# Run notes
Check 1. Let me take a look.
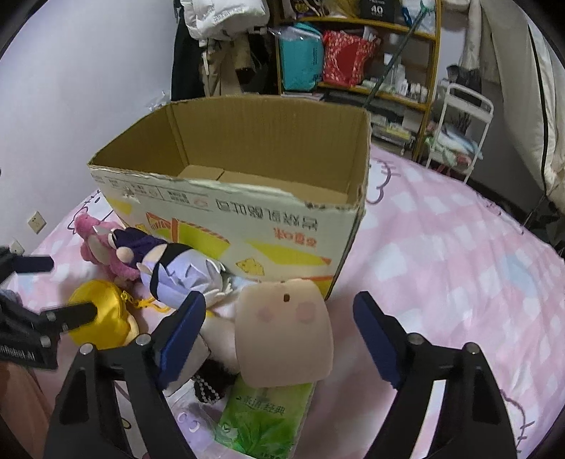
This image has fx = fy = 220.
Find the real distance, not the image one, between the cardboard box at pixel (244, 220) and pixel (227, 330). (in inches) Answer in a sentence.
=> The distance is about 3.0 inches.
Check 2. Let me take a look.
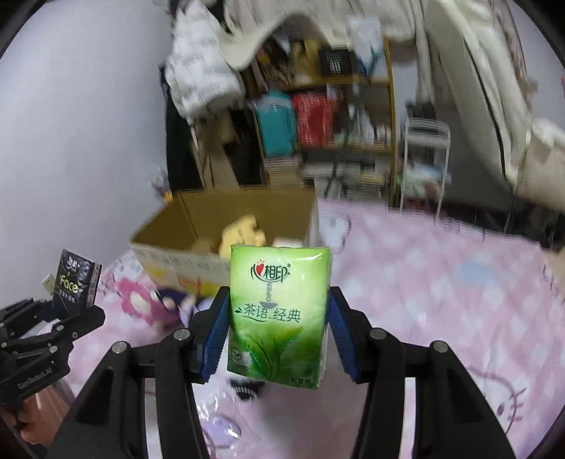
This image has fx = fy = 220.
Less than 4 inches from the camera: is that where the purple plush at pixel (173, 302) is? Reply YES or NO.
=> NO
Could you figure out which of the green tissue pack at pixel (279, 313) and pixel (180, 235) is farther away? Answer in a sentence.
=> Pixel (180, 235) is more distant.
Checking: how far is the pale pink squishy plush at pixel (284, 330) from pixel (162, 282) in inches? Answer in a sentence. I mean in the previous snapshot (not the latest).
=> The distance is about 3.4 inches.
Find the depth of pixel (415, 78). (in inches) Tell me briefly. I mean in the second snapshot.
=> Estimated at 31.5 inches.
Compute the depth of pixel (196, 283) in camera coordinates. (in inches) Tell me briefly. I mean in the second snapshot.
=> 10.1 inches or so.
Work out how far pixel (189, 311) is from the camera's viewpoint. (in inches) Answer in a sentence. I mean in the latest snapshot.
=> The depth is 8.5 inches.
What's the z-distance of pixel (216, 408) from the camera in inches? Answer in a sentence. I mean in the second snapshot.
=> Its depth is about 6.8 inches.
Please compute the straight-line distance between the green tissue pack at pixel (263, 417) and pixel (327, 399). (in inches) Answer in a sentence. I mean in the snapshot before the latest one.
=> It's about 2.1 inches.
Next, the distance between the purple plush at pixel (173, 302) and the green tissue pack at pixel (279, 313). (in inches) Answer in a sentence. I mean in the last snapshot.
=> I'd say 7.2 inches.
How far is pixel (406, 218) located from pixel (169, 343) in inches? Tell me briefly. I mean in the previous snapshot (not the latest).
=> Best guess: 10.3 inches.
